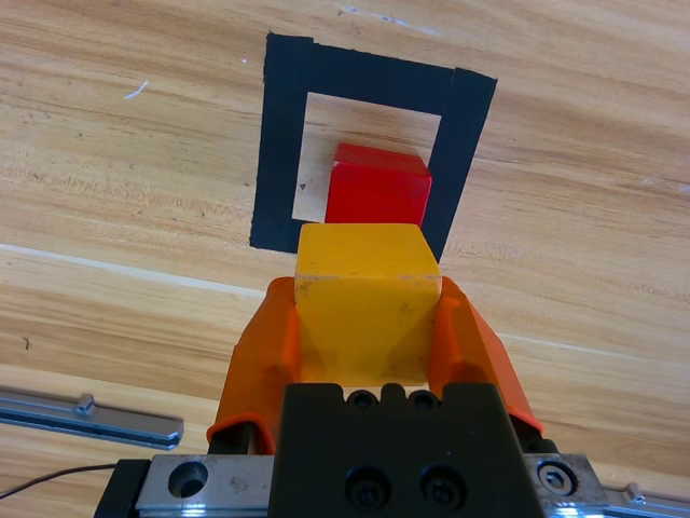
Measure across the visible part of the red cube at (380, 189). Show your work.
Physical size ~ 4.0 cm
Opposite edges: (329, 181), (428, 198)
Size in the image = sqrt((428 - 329)**2 + (198 - 181)**2) = 100 px
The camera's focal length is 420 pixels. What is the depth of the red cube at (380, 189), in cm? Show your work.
Depth = focal length * physical size / size in the image = 420 * 4.0 / 100 = 16.8 cm
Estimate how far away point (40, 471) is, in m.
0.325
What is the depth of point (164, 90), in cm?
19.4
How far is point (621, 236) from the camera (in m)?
0.216
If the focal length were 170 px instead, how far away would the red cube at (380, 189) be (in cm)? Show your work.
Depth = focal length * physical size / size in the image = 170 * 4.0 / 100 = 6.8 cm
